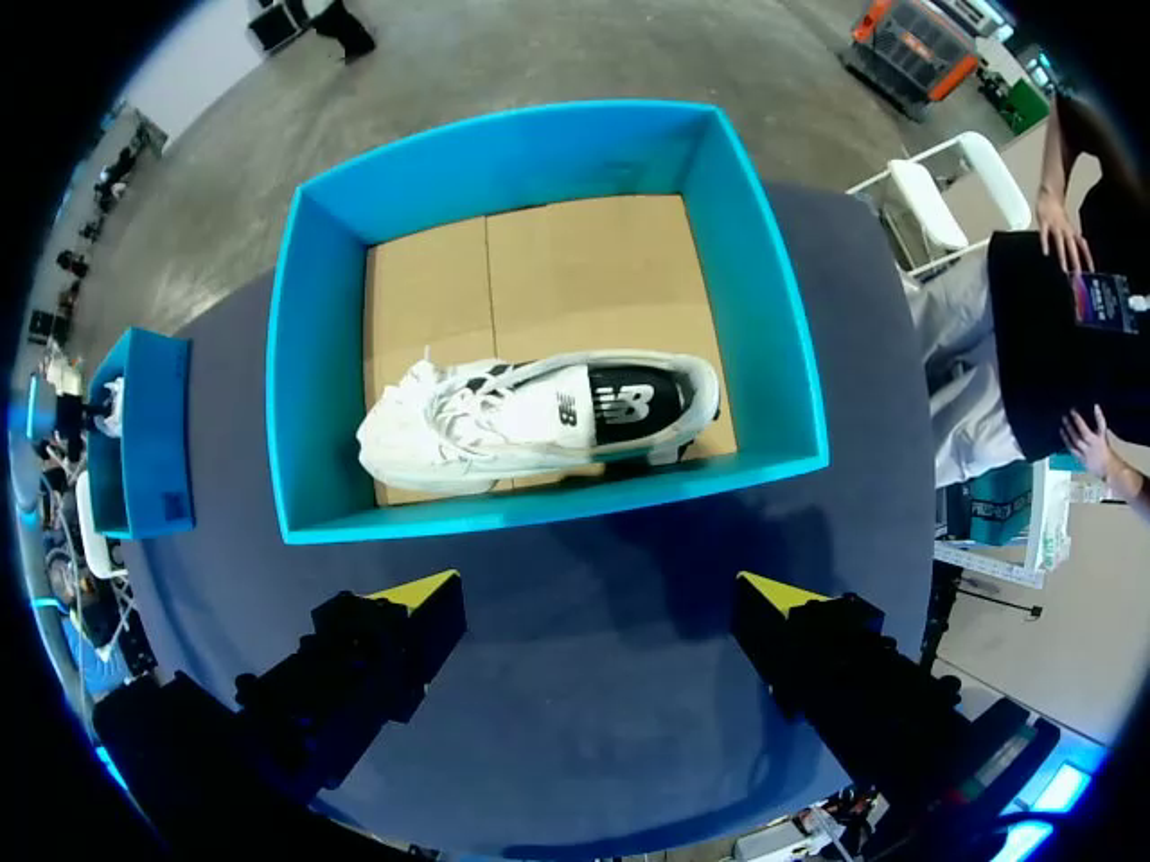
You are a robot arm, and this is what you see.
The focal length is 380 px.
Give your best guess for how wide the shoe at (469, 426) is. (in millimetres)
around 72 mm
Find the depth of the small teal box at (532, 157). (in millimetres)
around 260 mm
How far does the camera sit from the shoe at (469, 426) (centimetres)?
around 24.6 cm
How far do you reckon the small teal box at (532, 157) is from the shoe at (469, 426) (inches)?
around 9.5 in
